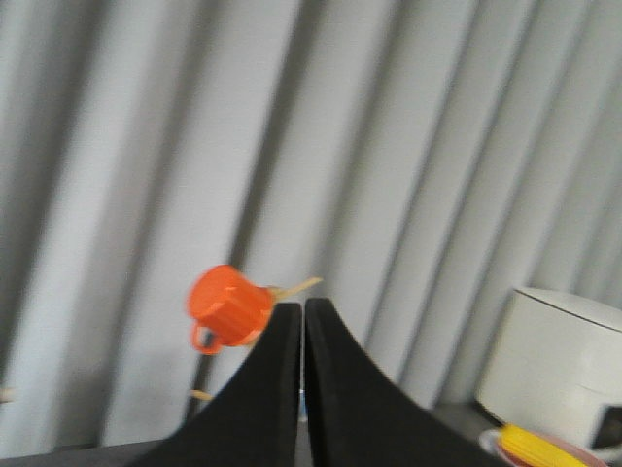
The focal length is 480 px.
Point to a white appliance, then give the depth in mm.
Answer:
(554, 361), 807 mm

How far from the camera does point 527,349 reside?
33.43 inches

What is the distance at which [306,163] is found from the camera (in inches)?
26.03

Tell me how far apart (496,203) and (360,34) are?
39.6 cm

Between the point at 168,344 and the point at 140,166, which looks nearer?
the point at 140,166

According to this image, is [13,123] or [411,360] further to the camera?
[411,360]

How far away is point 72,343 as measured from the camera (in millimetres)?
574

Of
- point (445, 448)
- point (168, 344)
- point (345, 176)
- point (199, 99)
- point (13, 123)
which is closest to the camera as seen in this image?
point (445, 448)

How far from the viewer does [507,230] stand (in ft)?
2.865

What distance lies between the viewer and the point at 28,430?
22.76 inches

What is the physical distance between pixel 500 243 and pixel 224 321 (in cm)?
58.9

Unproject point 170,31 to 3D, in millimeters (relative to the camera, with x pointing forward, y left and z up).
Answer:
(518, 152, 195)

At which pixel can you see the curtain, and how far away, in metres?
(437,146), 0.764 metres

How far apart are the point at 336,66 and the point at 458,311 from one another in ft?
1.639

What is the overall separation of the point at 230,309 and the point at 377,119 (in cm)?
36.2

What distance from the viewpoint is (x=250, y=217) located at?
65.5cm

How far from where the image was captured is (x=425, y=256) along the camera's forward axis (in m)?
0.799

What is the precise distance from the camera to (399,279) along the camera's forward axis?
0.808m

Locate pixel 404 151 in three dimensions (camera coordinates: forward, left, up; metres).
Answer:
(0.716, -0.140, 0.091)
